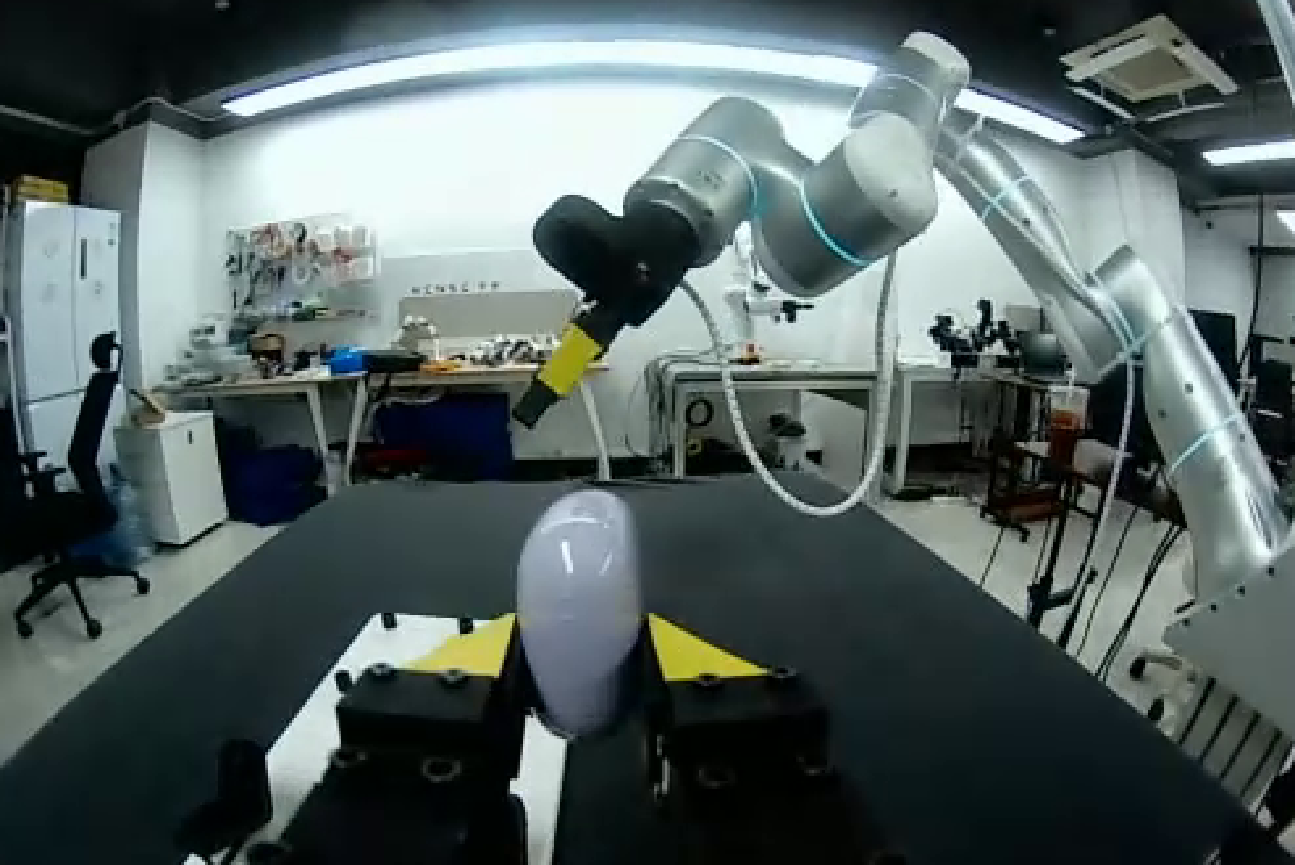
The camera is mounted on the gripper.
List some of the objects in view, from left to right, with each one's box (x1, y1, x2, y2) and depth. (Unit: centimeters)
white cabinet: [116, 413, 226, 544], 208.2 cm
white workbench: [163, 365, 612, 494], 256.6 cm
white workbench: [662, 360, 877, 479], 243.4 cm
white workbench: [885, 360, 990, 494], 262.8 cm

